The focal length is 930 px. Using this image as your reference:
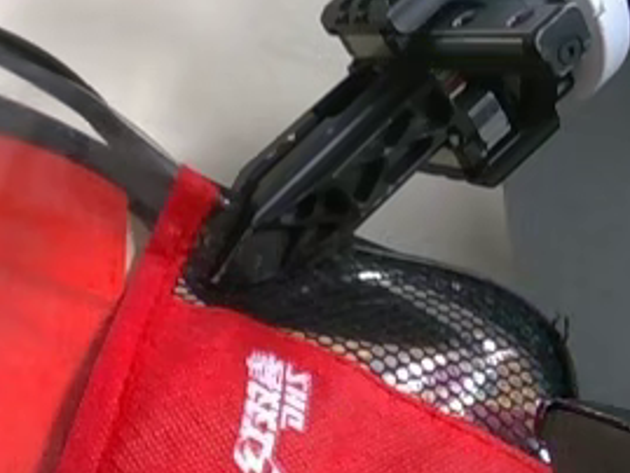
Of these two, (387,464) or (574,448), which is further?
(387,464)

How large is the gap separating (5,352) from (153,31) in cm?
18.1

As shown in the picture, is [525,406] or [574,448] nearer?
[574,448]

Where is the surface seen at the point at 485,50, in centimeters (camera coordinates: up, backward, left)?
(4.2, -22.8, -3.8)

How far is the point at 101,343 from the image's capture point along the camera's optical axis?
0.729 feet

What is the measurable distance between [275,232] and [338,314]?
0.031 m

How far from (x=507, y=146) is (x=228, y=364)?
89mm

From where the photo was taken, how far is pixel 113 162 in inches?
10.59

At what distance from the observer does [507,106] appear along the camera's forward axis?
0.791 ft

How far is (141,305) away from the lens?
23.4 centimetres

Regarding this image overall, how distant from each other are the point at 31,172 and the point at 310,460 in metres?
0.113

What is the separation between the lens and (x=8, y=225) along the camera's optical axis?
239mm

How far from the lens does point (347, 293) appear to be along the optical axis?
263 millimetres

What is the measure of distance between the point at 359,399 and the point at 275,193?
0.186 feet

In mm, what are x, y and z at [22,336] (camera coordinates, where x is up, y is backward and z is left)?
(-24, -216, 71)

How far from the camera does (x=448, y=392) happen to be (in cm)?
25.0

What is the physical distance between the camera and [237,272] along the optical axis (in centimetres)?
24.8

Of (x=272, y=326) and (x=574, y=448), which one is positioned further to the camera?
(x=272, y=326)

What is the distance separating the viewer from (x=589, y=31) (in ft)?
0.756

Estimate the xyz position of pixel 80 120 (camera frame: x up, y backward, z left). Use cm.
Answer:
(3.4, -27.2, 6.9)

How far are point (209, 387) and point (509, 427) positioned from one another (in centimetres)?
8.2
